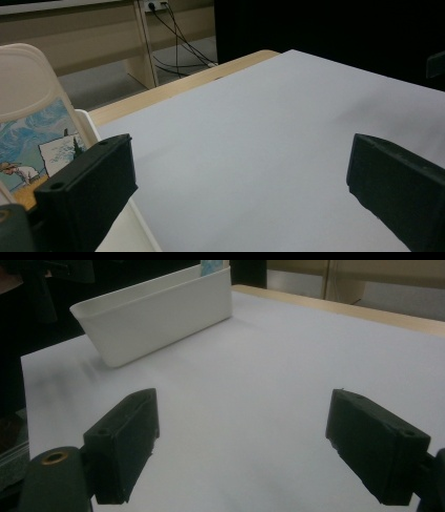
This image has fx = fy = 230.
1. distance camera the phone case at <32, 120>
213 mm.
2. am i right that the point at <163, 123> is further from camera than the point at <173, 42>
Nope.
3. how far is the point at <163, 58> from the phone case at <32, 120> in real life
2241 mm.
